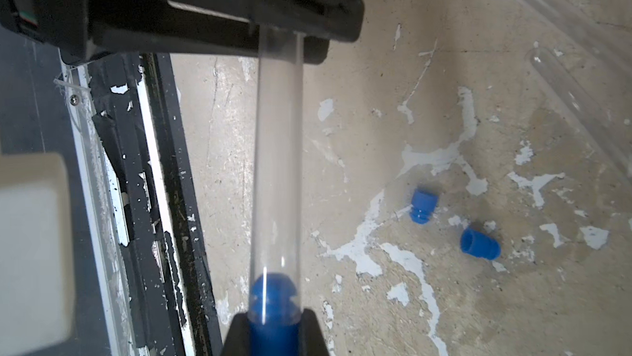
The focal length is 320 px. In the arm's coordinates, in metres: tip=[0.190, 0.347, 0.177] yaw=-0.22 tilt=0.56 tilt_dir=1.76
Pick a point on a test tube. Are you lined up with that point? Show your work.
Test tube: pixel (275, 313)
Spot straight below the gripper: (270, 331)
Error right in the image: about 0.004 m
Error up in the image: about 0.009 m
Image right, in the arm's axes = (cos(yaw), sin(yaw)) = (cos(-0.22), sin(-0.22)) = (0.976, -0.218)
Image up, in the arm's axes = (-sin(yaw), cos(yaw)) = (0.218, 0.976)
Move = error right * image right + error up * image up = 0.004 * (0.976, -0.218) + 0.009 * (0.218, 0.976) = (0.006, 0.008) m
New position = tip + move = (0.190, 0.347) + (0.006, 0.008) = (0.196, 0.355) m
Length of the move = sqrt(0.006^2 + 0.008^2) = 0.010 m
Lined up (within 0.02 m)? 0.010 < 0.02, so yes
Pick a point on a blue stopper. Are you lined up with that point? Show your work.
Blue stopper: pixel (479, 245)
Spot straight below the gripper: (270, 331)
Error right in the image: about 0.106 m
Error up in the image: about -0.004 m
Image right, in the arm's axes = (cos(yaw), sin(yaw)) = (cos(-0.22), sin(-0.22)) = (0.976, -0.218)
Image up, in the arm's axes = (-sin(yaw), cos(yaw)) = (0.218, 0.976)
Move = error right * image right + error up * image up = 0.106 * (0.976, -0.218) + (-0.004) * (0.218, 0.976) = (0.103, -0.027) m
New position = tip + move = (0.190, 0.347) + (0.103, -0.027) = (0.293, 0.320) m
Length of the move = sqrt(0.103^2 + (-0.027)^2) = 0.106 m
Lined up (within 0.02 m)? 0.106 >= 0.02, so no
